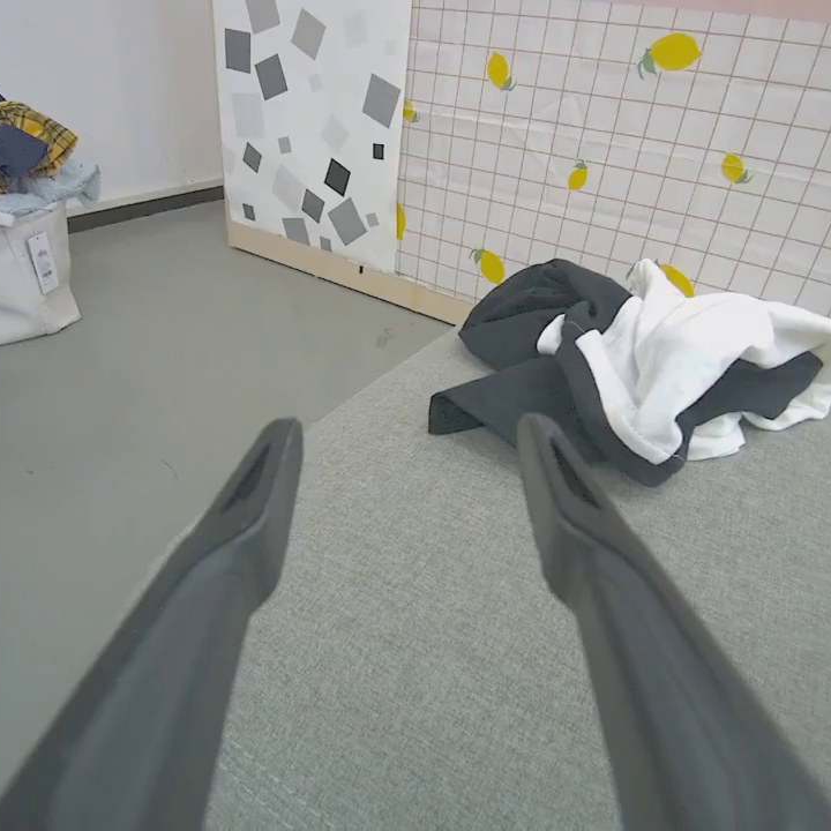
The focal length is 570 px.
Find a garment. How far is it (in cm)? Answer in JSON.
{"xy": [652, 365], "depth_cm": 29.0}
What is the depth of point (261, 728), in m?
0.198
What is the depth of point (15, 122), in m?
1.012
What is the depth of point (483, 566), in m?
0.258
